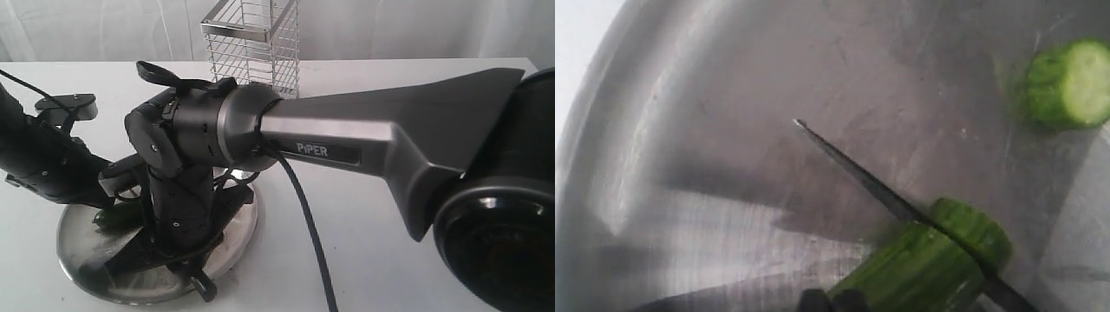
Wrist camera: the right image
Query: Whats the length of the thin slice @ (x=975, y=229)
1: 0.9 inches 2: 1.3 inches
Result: 1: 0.9 inches
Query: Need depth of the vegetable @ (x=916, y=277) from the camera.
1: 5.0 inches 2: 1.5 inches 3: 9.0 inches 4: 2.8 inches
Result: 1: 5.0 inches
